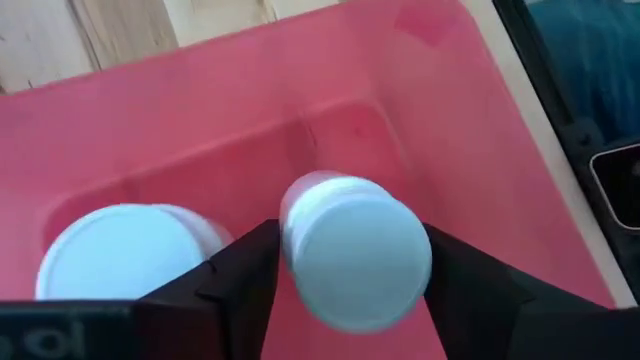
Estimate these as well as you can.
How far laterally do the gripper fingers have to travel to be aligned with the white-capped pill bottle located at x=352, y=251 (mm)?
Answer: left by 3 mm
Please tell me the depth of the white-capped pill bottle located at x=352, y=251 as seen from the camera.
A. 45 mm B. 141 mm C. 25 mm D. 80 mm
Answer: D.
